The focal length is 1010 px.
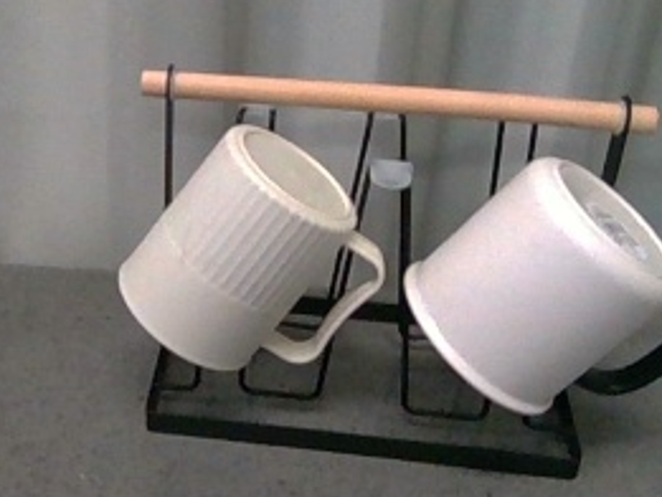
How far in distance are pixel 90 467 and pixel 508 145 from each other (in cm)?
28.1

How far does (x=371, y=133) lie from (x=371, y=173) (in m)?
0.080

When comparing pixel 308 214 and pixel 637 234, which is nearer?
pixel 308 214

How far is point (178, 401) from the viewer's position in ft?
1.814

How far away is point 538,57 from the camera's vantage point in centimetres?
63.0

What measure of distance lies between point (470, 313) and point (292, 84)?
142mm

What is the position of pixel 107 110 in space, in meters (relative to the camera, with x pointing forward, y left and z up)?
(0.618, 0.139, 0.086)

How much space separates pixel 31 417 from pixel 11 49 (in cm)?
23.0

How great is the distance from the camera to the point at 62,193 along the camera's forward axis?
653 mm

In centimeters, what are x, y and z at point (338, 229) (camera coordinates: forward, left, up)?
(47.1, -0.2, 0.9)

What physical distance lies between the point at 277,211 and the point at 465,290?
9.4 centimetres

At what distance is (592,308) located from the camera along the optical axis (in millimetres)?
459

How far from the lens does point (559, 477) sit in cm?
54.0

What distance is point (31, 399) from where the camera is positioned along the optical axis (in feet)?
1.790

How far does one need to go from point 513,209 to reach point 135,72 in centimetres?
25.2

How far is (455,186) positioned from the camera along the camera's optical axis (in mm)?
599

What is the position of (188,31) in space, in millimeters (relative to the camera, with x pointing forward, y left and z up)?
(601, 85, 129)

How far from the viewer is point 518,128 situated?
562 millimetres

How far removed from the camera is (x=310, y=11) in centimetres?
60.7
